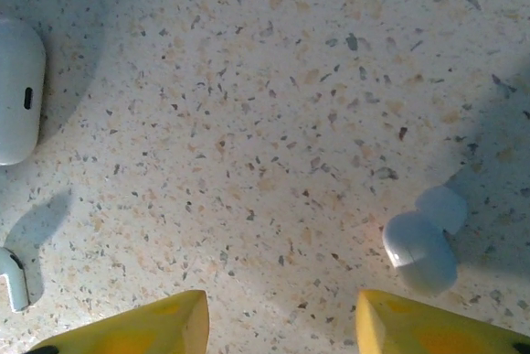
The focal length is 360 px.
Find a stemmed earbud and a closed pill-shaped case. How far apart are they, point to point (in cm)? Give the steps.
Stemmed earbud: pixel (5, 273), depth ≈ 15.7 cm
Closed pill-shaped case: pixel (10, 80), depth ≈ 13.5 cm
Offset across the image ≈ 8.1 cm
Depth offset = 15.7 − 13.5 = 2.2 cm
Distance = √(offset across the image² + depth offset²) = √(8.1² + 2.2²) = 8.4 cm
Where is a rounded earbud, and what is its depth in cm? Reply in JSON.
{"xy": [420, 247], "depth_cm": 8.6}
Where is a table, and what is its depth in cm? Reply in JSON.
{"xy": [275, 90], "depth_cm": 11.1}
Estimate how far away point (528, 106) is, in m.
0.09
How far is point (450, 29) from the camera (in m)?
0.09
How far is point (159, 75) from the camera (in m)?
0.13
